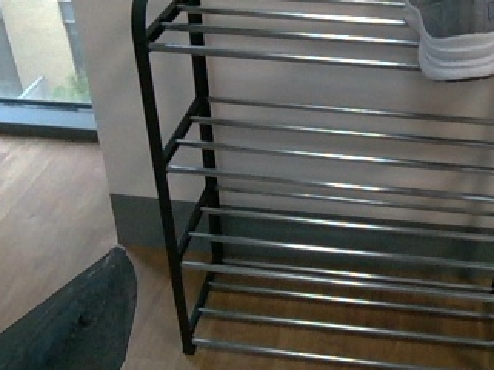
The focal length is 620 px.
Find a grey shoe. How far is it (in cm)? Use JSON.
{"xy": [453, 10], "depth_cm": 56.0}
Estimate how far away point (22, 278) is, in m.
1.045
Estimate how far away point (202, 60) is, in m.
0.851
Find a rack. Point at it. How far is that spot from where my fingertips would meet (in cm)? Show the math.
Where the fingertips would meet: at (377, 270), depth: about 10.2 cm
Rack: at (456, 285), depth: about 96.5 cm
Forward = object depth - fingertip depth = 96.5 - 10.2 = 86.3 cm
Right of the fingertips: about 19.9 cm
Down from the fingertips: about 20.7 cm
Total distance = sqrt(forward^2 + right^2 + down^2) = sqrt(86.3^2 + 19.9^2 + 20.7^2) = 91.0 cm
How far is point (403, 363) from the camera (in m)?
0.894
